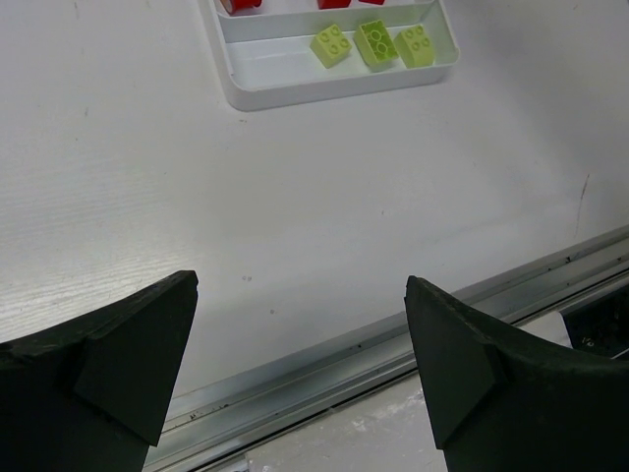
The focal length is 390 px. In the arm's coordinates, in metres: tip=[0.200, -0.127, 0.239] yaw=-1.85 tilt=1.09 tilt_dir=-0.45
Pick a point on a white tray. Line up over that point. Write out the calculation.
White tray: pixel (267, 64)
Going straight down, the gripper lands at: (232, 299)
Offset right in the picture ≈ 0.023 m
Offset up in the picture ≈ 0.246 m
Picture right, in the arm's axes = (cos(yaw), sin(yaw)) = (cos(-1.85), sin(-1.85)) = (-0.276, -0.961)
Picture up, in the arm's axes = (-sin(yaw), cos(yaw)) = (0.961, -0.276)
Move = offset right * picture right + offset up * picture up = 0.023 * (-0.276, -0.961) + 0.246 * (0.961, -0.276) = (0.230, -0.090) m
Target = tip + move = (0.200, -0.127) + (0.230, -0.090) = (0.430, -0.217) m
Distance to move = sqrt(0.230^2 + (-0.090)^2) = 0.247 m
Lined up to begin with (within 0.02 m)? 0.247 >= 0.02, so no
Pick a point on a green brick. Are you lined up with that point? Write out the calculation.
Green brick: pixel (330, 44)
Going straight down, the gripper lands at: (232, 299)
Offset right in the picture ≈ 0.086 m
Offset up in the picture ≈ 0.268 m
Picture right, in the arm's axes = (cos(yaw), sin(yaw)) = (cos(-1.85), sin(-1.85)) = (-0.276, -0.961)
Picture up, in the arm's axes = (-sin(yaw), cos(yaw)) = (0.961, -0.276)
Move = offset right * picture right + offset up * picture up = 0.086 * (-0.276, -0.961) + 0.268 * (0.961, -0.276) = (0.234, -0.157) m
Target = tip + move = (0.200, -0.127) + (0.234, -0.157) = (0.434, -0.284) m
Distance to move = sqrt(0.234^2 + (-0.157)^2) = 0.282 m
Lined up (within 0.02 m)? 0.282 >= 0.02, so no
